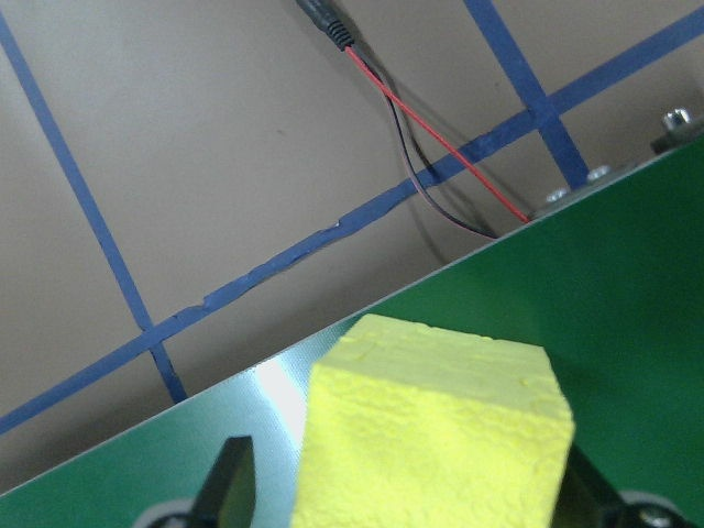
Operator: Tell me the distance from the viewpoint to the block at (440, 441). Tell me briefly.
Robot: 0.128 meters, roughly.
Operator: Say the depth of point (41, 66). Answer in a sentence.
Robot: Point (41, 66) sits about 0.301 meters away.
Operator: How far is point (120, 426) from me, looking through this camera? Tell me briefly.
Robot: 0.303 meters from the camera.
